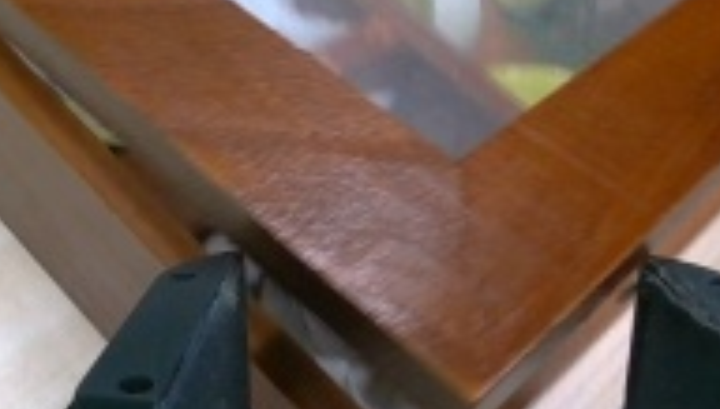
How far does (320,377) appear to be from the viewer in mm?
94

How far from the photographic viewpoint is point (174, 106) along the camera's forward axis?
9.7 cm

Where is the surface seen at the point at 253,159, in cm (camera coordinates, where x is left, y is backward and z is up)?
(1.2, -9.4, 0.5)

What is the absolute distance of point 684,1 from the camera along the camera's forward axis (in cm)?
12.6

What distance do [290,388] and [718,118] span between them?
0.210ft

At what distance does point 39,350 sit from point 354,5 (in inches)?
3.50

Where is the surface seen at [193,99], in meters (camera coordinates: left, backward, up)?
(0.020, -0.098, 0.012)

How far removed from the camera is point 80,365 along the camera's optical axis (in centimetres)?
15.6

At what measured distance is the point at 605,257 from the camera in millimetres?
90

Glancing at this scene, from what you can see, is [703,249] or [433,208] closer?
[433,208]

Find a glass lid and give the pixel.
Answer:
(331, 125)

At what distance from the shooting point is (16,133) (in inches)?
5.31

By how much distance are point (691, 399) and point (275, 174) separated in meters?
0.051

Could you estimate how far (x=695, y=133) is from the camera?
103 mm

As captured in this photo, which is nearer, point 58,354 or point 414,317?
point 414,317

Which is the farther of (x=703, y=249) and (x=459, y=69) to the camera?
(x=703, y=249)

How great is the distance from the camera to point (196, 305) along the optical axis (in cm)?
8.3

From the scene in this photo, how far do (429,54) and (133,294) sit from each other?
66 mm
